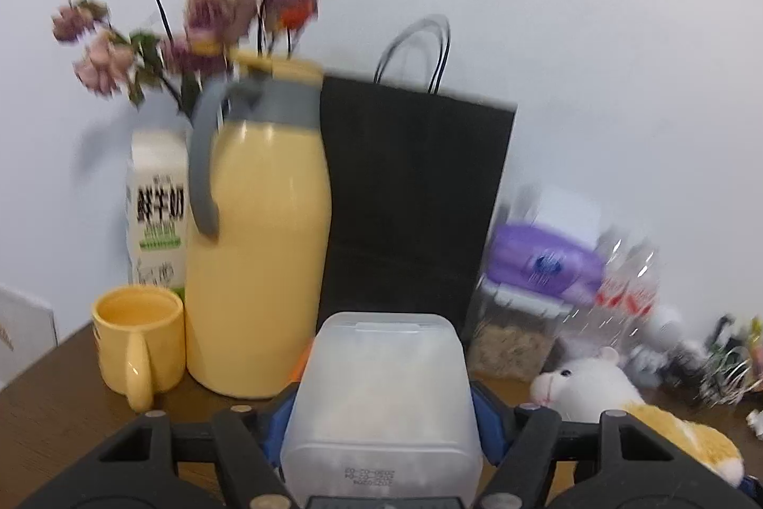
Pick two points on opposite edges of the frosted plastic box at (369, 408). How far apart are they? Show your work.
Real span ≈ 5.4 cm
Endpoints: (293, 408), (473, 408)
Apparent span = 473 - 293 = 180 px
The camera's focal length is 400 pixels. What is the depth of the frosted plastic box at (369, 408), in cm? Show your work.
Depth = focal length * real span / apparent span = 400 * 5.4 / 180 = 12.0 cm
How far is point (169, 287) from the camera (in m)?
0.433
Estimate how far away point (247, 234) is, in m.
0.307
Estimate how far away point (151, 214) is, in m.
0.386
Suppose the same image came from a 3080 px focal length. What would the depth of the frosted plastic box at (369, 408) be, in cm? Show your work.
Depth = focal length * real span / apparent span = 3080 * 5.4 / 180 = 92.4 cm
